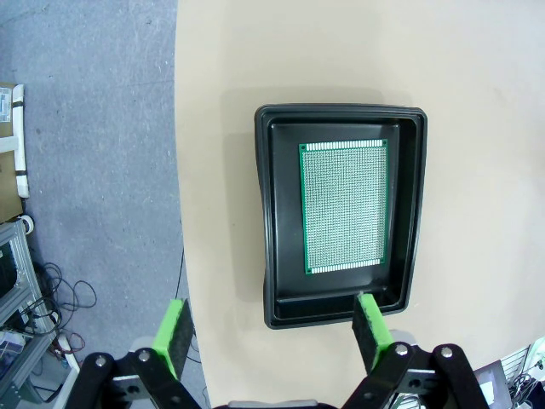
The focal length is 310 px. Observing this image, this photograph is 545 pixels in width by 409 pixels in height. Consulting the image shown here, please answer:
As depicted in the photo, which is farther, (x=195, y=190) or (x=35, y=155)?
(x=35, y=155)

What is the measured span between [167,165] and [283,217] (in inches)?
36.36

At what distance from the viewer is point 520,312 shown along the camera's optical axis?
1.163 ft

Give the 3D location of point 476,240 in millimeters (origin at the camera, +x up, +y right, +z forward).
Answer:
(-37, 236, 300)

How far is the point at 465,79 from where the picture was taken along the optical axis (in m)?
0.248

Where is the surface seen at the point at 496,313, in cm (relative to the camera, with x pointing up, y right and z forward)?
(-15.0, 32.3, 34.2)

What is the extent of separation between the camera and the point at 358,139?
25.1 cm

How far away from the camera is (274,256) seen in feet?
0.835

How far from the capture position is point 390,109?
0.217 meters

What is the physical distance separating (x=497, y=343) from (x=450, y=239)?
261 mm

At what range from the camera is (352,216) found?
0.270 meters

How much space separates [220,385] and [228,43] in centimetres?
35.3

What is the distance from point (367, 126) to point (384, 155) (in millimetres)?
31

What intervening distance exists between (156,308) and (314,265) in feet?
3.886

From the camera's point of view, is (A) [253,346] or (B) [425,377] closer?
(B) [425,377]

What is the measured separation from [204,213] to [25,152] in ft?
4.125

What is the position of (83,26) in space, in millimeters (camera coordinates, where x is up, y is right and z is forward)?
(712, -742, 885)

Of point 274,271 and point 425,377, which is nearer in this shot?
point 425,377

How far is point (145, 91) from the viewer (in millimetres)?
995

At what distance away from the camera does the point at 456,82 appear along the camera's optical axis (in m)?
0.248

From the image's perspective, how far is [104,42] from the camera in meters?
0.918

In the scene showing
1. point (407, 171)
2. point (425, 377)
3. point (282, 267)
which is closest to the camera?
point (425, 377)

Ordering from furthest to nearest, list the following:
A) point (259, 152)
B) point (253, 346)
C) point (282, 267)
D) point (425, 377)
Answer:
point (253, 346)
point (282, 267)
point (259, 152)
point (425, 377)
